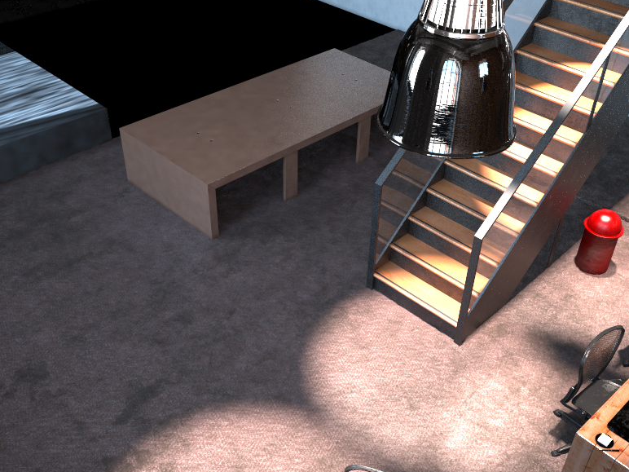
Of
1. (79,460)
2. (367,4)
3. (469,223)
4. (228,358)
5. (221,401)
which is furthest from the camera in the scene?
(367,4)

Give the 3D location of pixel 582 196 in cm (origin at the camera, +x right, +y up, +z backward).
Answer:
(337, 50, -899)

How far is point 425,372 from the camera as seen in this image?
21.5ft

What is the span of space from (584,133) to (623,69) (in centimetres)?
70

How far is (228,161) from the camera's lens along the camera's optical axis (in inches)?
317

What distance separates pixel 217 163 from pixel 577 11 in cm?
410

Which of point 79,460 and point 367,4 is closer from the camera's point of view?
point 79,460

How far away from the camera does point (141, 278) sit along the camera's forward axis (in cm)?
755

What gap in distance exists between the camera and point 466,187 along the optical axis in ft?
24.2

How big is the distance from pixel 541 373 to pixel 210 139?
4.46 metres

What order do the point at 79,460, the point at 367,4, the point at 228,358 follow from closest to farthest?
the point at 79,460, the point at 228,358, the point at 367,4

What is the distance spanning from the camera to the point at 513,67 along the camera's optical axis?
83.1 inches

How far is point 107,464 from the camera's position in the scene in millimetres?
5729

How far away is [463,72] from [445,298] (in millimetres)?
5233

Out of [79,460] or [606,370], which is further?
[606,370]

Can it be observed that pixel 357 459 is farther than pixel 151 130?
No

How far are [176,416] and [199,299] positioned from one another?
1.48 metres

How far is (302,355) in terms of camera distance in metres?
6.72

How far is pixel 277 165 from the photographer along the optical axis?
940cm

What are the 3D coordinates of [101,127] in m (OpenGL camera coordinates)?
(-2.79, 1.42, -9.61)

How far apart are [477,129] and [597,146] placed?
5631 millimetres

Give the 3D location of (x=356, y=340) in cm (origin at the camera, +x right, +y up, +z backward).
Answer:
(40, -100, -688)

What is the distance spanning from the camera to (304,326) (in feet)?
23.0
